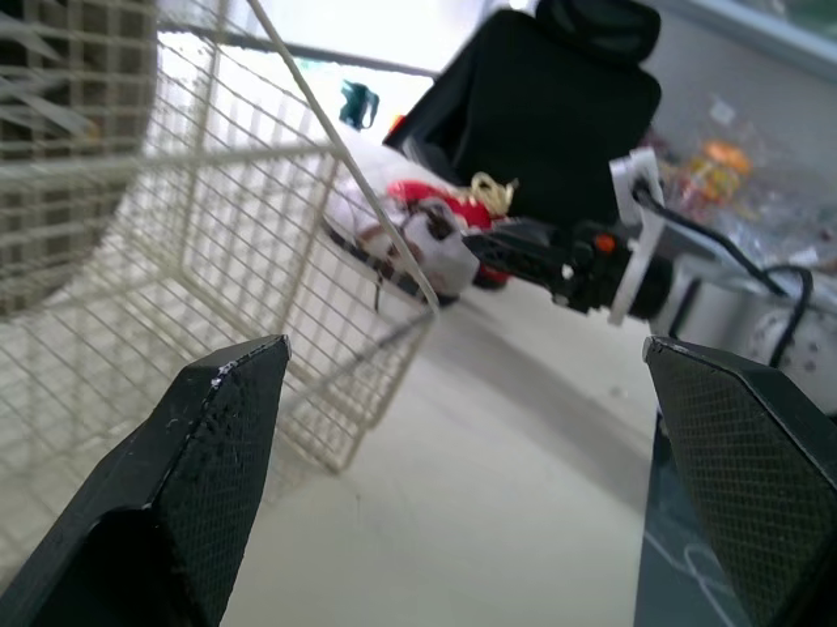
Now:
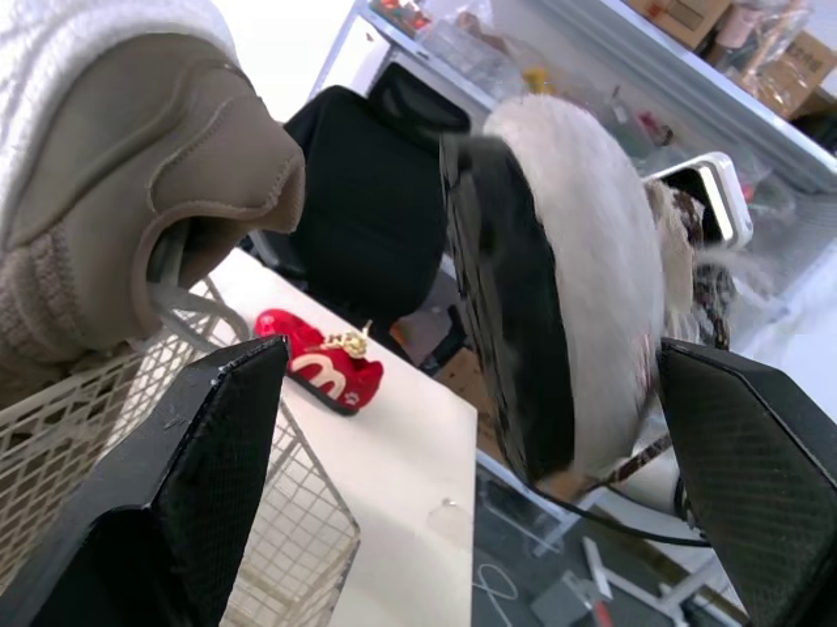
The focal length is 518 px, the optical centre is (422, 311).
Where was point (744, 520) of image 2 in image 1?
on the gripper
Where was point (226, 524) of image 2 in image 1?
on the gripper
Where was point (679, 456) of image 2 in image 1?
on the gripper
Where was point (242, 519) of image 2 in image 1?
on the gripper
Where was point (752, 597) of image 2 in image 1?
on the gripper
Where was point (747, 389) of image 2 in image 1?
on the gripper
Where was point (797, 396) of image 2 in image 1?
on the gripper
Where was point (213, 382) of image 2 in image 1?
on the gripper
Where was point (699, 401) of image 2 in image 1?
on the gripper
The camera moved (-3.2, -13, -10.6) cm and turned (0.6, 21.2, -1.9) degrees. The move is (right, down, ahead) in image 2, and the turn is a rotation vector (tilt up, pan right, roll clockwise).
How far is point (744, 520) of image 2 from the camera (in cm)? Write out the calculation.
Same point in image 1: it moves with the camera, so can't triangulate
Estimated depth ≈ 7.2 cm
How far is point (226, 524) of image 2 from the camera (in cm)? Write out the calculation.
Same point in image 1: it moves with the camera, so can't triangulate
Estimated depth ≈ 7.1 cm
